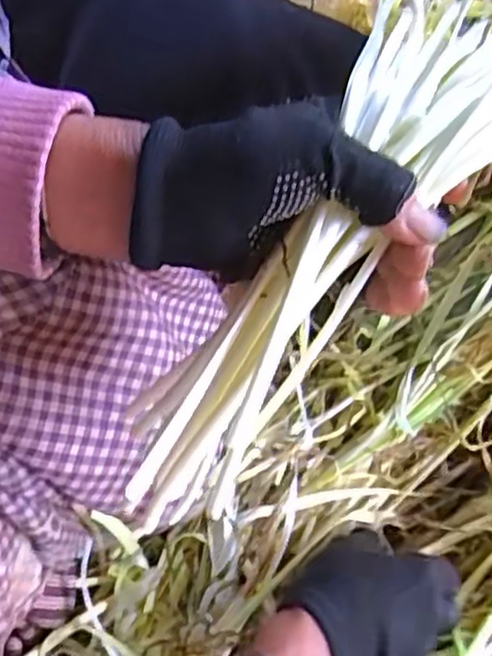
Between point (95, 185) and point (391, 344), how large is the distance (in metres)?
0.335

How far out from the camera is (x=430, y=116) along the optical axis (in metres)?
0.283

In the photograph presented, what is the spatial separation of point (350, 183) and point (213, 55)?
16.6cm

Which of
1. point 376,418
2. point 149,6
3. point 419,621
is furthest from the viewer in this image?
point 376,418

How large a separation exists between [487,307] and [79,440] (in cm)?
32.1

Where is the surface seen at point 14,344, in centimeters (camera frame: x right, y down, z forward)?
(-10.9, 0.6, 34.5)

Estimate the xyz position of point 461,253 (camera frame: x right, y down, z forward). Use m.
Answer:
(0.178, -0.063, 0.585)

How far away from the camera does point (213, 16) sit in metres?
0.358

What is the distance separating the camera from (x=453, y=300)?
0.562m

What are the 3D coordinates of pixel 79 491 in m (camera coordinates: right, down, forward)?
(-0.085, 0.080, 0.384)

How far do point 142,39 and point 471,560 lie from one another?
0.424 m

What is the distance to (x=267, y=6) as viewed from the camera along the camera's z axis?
370 mm

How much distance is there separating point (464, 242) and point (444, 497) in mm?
202

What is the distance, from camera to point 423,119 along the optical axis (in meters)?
0.283

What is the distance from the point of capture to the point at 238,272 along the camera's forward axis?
29.7 centimetres

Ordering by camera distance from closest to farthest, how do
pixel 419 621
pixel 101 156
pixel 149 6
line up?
pixel 101 156
pixel 149 6
pixel 419 621

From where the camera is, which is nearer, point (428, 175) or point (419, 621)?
point (428, 175)

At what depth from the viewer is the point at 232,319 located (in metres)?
0.290

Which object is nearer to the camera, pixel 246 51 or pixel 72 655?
pixel 246 51

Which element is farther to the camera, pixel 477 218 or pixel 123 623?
pixel 477 218

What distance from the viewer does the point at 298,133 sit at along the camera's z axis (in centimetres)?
26.5

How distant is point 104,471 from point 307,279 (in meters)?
0.169

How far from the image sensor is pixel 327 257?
28.5 cm
